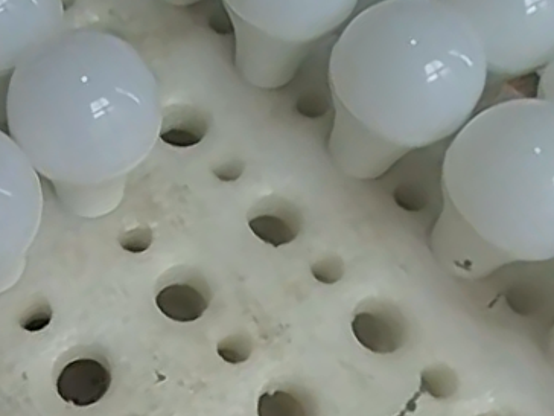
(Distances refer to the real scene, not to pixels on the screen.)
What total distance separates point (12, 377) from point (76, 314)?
1.56 inches

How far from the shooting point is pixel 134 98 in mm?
356

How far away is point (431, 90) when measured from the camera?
38.5cm

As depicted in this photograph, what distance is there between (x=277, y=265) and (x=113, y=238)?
80 mm

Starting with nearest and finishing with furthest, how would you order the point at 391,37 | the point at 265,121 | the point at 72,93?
the point at 72,93, the point at 391,37, the point at 265,121

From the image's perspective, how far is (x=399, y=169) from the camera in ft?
1.503

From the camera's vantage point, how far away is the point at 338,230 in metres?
0.431

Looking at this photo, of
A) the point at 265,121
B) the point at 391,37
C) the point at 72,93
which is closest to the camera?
the point at 72,93

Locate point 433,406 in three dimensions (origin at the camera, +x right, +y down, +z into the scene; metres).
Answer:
(0.068, 0.088, 0.402)

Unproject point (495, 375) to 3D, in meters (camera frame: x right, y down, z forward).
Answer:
(0.097, 0.075, 0.413)

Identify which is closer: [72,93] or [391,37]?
[72,93]

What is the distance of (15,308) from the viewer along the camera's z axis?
38.5 cm

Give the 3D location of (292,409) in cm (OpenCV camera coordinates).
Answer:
(0.6, 9.7, 42.5)

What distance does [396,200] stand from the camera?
0.449m

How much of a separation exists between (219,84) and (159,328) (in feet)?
0.462

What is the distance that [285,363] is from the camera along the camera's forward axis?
0.399 meters

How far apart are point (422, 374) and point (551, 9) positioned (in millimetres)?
178

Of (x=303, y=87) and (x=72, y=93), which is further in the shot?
(x=303, y=87)

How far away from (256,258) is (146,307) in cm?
5.9

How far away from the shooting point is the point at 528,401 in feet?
1.348

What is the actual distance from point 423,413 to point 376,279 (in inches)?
2.54

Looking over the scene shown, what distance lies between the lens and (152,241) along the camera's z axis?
41.0cm
